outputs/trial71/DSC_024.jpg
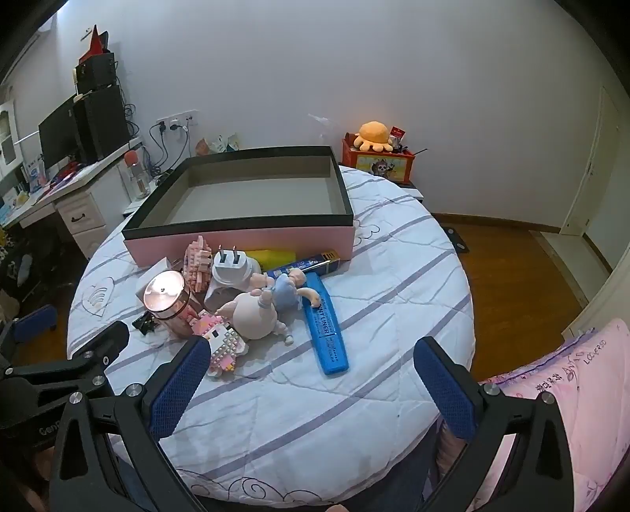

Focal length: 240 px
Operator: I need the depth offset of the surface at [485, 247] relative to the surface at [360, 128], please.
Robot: 14.6 inches
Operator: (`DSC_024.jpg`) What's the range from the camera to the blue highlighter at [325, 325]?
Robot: 8.0 inches
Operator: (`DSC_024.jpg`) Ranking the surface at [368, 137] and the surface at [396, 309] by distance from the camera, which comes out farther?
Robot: the surface at [368, 137]
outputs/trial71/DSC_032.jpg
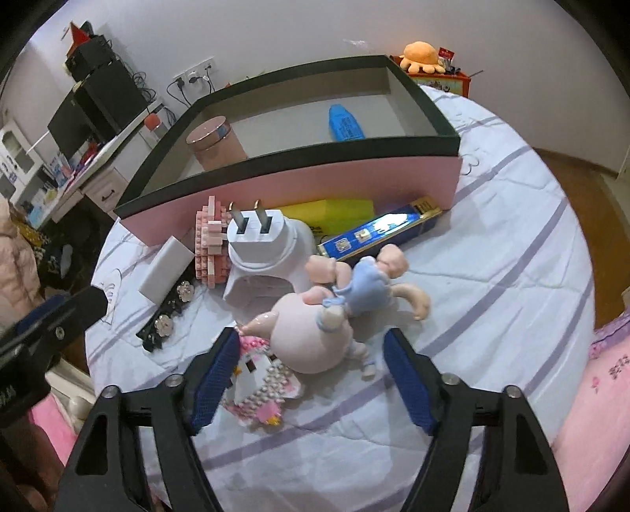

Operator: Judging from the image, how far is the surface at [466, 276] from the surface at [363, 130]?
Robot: 6.9 inches
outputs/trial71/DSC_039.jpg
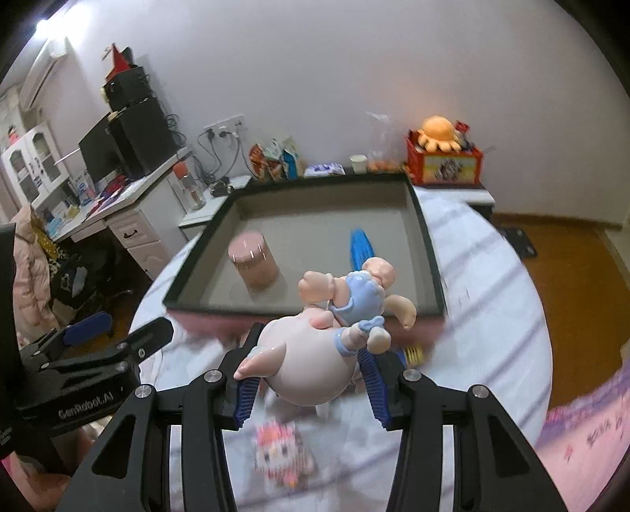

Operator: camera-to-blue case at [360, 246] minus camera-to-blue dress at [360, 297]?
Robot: 7.0 inches
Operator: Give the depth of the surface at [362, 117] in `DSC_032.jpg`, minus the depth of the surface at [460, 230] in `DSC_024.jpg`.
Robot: -50.9 inches
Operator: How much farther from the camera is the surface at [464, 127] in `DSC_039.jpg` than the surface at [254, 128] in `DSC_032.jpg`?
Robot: 22.0 inches
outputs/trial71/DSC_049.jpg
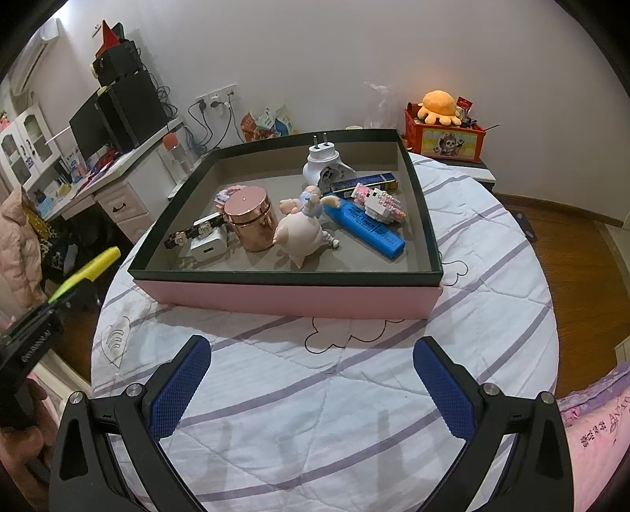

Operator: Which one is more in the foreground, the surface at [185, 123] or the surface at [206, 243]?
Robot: the surface at [206, 243]
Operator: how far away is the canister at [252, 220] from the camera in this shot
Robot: 8.7 inches
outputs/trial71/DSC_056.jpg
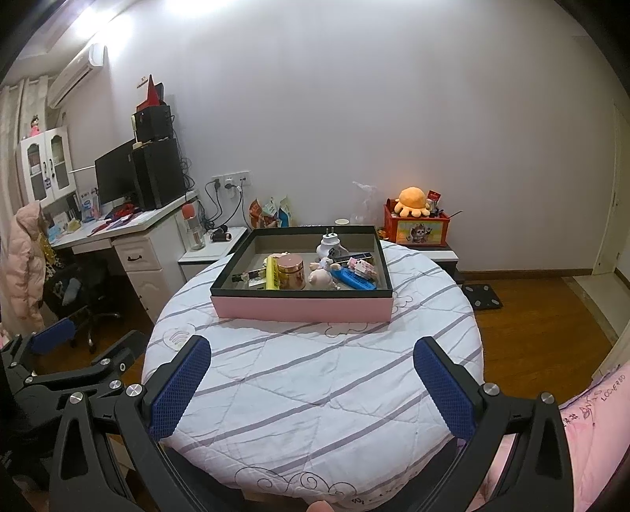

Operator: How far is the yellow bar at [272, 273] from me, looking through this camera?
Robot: 16.1 inches
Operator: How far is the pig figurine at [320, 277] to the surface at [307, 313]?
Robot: 2.5 inches
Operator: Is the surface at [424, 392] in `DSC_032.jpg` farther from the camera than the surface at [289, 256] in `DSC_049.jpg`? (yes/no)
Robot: no
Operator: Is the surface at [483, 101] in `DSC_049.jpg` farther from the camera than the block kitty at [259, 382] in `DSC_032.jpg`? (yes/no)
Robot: yes
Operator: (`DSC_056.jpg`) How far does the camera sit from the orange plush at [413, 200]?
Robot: 43.8 inches
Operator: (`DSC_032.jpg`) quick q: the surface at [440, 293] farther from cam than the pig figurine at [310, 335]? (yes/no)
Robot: yes
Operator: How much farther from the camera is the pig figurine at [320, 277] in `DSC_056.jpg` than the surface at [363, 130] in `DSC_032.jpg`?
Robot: 6.9 inches
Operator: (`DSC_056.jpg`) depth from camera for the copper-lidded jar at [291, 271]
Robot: 16.1 inches
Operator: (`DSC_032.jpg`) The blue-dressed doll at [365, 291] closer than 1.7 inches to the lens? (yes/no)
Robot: no
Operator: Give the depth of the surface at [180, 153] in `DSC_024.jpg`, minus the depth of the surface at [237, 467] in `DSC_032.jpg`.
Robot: 39.9 inches
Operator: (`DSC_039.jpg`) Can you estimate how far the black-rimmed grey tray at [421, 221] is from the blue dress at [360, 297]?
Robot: 7.2 inches
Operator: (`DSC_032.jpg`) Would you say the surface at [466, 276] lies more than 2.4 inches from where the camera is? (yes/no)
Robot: yes
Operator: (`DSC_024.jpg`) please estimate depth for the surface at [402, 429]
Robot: 5.8 inches
